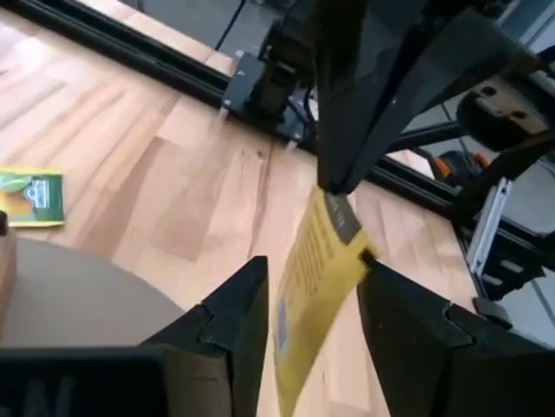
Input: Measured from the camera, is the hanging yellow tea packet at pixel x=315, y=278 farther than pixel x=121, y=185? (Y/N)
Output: N
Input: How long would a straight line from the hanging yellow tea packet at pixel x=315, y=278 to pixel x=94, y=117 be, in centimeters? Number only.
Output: 37.8
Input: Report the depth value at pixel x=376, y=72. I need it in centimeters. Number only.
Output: 12.9
